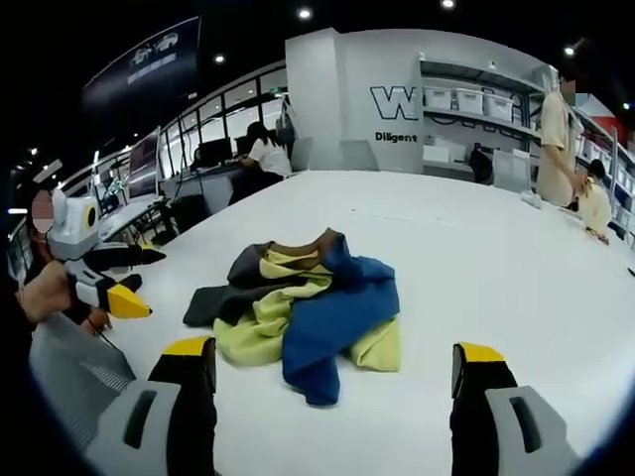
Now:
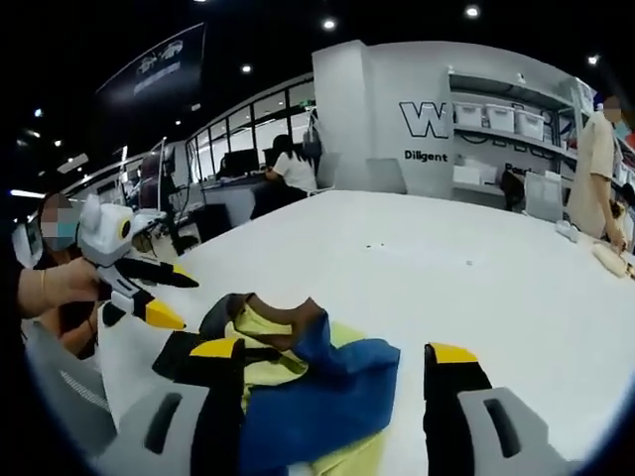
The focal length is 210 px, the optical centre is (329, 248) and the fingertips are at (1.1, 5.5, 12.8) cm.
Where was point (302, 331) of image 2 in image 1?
[327, 249]
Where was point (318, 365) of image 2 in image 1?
[342, 272]
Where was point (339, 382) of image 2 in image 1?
[356, 287]
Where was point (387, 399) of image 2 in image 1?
[393, 296]
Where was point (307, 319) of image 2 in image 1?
[330, 241]
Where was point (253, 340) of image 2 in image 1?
[284, 269]
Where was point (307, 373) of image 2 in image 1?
[331, 284]
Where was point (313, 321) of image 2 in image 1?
[334, 242]
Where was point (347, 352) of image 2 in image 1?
[361, 260]
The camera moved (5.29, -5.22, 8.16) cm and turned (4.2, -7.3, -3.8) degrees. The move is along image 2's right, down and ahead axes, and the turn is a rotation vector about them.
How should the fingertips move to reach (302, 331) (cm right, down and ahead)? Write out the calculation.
Match in image 1: (327, 249)
Lens distortion: too large to triangulate
Depth: about 17.5 cm
Right of the camera: about -2.4 cm
Down from the camera: about 7.4 cm
Offset = (right, down, depth) - fingertips = (-2.4, 7.4, 17.5) - (1.1, 5.5, 12.8) = (-3.5, 1.9, 4.7) cm
Between the fingers? no
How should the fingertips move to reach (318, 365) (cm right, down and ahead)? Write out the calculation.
Match in image 1: (342, 272)
Lens distortion: too large to triangulate
Depth: about 16.0 cm
Right of the camera: about -0.9 cm
Down from the camera: about 10.1 cm
Offset = (right, down, depth) - fingertips = (-0.9, 10.1, 16.0) - (1.1, 5.5, 12.8) = (-2.0, 4.6, 3.2) cm
Between the fingers? no
